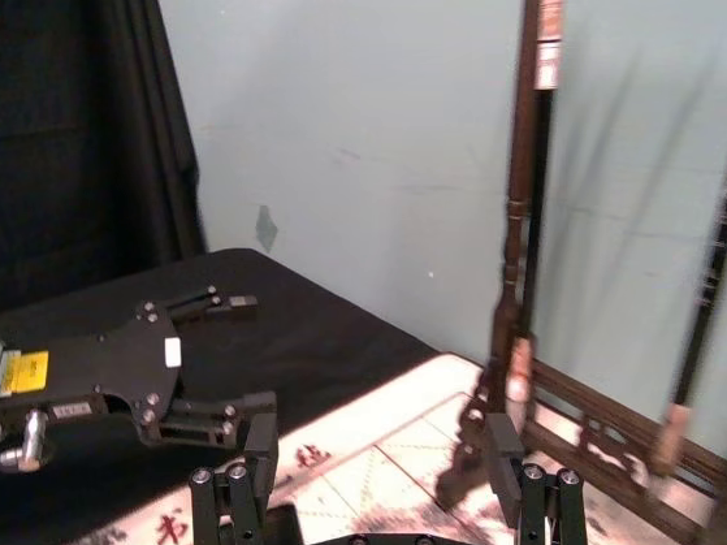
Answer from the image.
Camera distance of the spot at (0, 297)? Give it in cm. Approximately 74.7 cm.
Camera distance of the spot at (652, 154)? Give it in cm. Approximately 32.1 cm.
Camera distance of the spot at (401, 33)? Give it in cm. Approximately 44.5 cm.
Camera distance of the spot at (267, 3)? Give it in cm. Approximately 57.4 cm.
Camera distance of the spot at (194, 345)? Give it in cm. Approximately 54.7 cm.
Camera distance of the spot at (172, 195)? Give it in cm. Approximately 82.9 cm.
